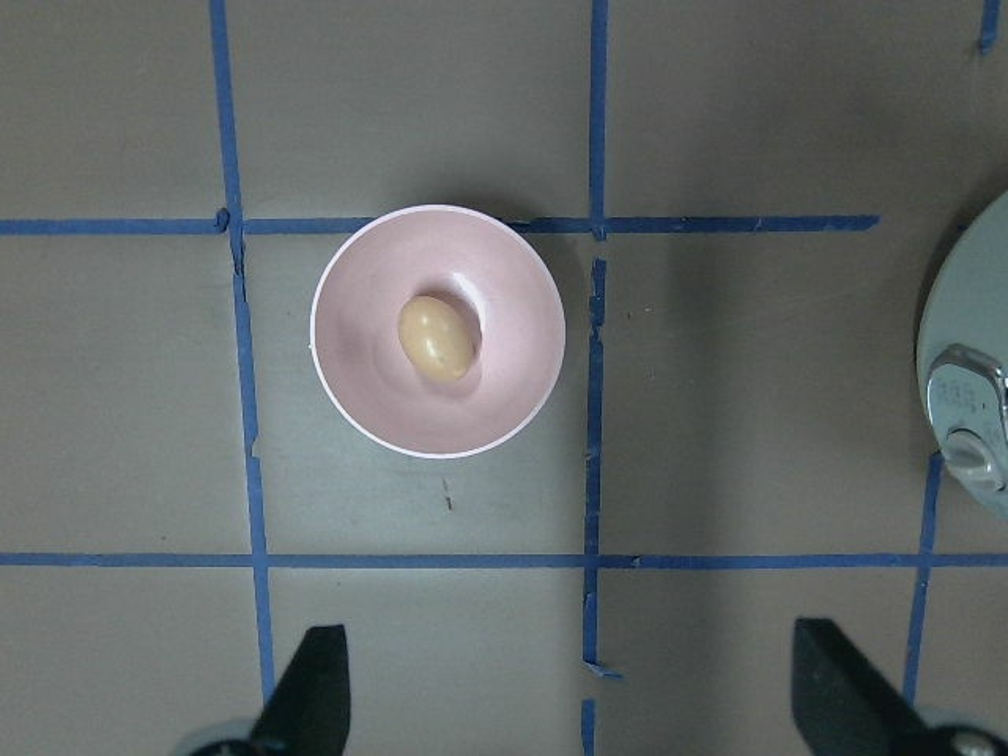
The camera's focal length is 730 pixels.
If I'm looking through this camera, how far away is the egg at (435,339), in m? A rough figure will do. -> 0.46 m
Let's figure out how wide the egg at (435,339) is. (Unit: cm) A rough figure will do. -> 4 cm
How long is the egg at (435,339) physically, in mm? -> 59 mm
